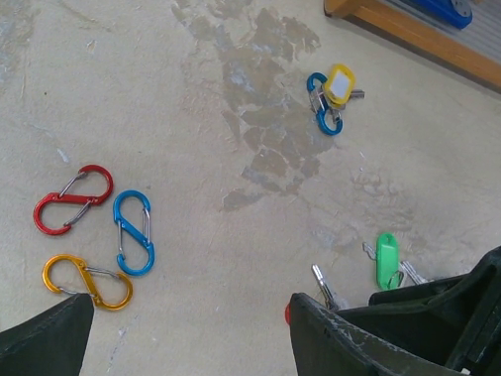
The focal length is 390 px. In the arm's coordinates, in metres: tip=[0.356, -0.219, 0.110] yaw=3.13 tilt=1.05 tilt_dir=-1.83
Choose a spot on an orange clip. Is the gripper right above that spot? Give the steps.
Orange clip: at (87, 282)
Spot straight below the gripper: (134, 301)
Gap right in the image ≈ -0.028 m
Gap up in the image ≈ 0.011 m
Image right, in the arm's axes = (cos(yaw), sin(yaw)) = (cos(3.13), sin(3.13)) = (-1.000, 0.012)
Image up, in the arm's axes = (-sin(yaw), cos(yaw)) = (-0.012, -1.000)
Move = gap right × image right + gap up × image up = -0.028 × (-1.000, 0.012) + 0.011 × (-0.012, -1.000) = (0.028, -0.011) m
Goal = tip + move = (0.356, -0.219) + (0.028, -0.011) = (0.384, -0.230) m
Distance to move = √(0.028² + (-0.011)²) = 0.030 m
Lined up (within 0.02 m)? 0.030 ≥ 0.02, so no
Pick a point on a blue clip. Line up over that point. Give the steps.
Blue clip: at (134, 232)
Spot straight below the gripper: (134, 301)
Gap right in the image ≈ -0.003 m
Gap up in the image ≈ 0.041 m
Image right, in the arm's axes = (cos(yaw), sin(yaw)) = (cos(3.13), sin(3.13)) = (-1.000, 0.012)
Image up, in the arm's axes = (-sin(yaw), cos(yaw)) = (-0.012, -1.000)
Move = gap right × image right + gap up × image up = -0.003 × (-1.000, 0.012) + 0.041 × (-0.012, -1.000) = (0.003, -0.041) m
Goal = tip + move = (0.356, -0.219) + (0.003, -0.041) = (0.359, -0.260) m
Distance to move = √(0.003² + (-0.041)²) = 0.041 m
Already lined up (within 0.02 m)? 0.041 ≥ 0.02, so no
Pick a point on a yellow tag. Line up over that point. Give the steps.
Yellow tag: at (341, 83)
Spot straight below the gripper: (134, 301)
Gap right in the image ≈ 0.156 m
Gap up in the image ≈ 0.173 m
Image right, in the arm's axes = (cos(yaw), sin(yaw)) = (cos(3.13), sin(3.13)) = (-1.000, 0.012)
Image up, in the arm's axes = (-sin(yaw), cos(yaw)) = (-0.012, -1.000)
Move = gap right × image right + gap up × image up = 0.156 × (-1.000, 0.012) + 0.173 × (-0.012, -1.000) = (-0.158, -0.171) m
Goal = tip + move = (0.356, -0.219) + (-0.158, -0.171) = (0.198, -0.390) m
Distance to move = √((-0.158)² + (-0.171)²) = 0.233 m
Already lined up (within 0.02 m)? 0.233 ≥ 0.02, so no
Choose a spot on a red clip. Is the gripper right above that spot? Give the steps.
Red clip: at (74, 198)
Spot straight below the gripper: (134, 301)
Gap right in the image ≈ -0.039 m
Gap up in the image ≈ 0.058 m
Image right, in the arm's axes = (cos(yaw), sin(yaw)) = (cos(3.13), sin(3.13)) = (-1.000, 0.012)
Image up, in the arm's axes = (-sin(yaw), cos(yaw)) = (-0.012, -1.000)
Move = gap right × image right + gap up × image up = -0.039 × (-1.000, 0.012) + 0.058 × (-0.012, -1.000) = (0.038, -0.058) m
Goal = tip + move = (0.356, -0.219) + (0.038, -0.058) = (0.394, -0.277) m
Distance to move = √(0.038² + (-0.058)²) = 0.069 m
Lined up (within 0.02 m)? 0.069 ≥ 0.02, so no
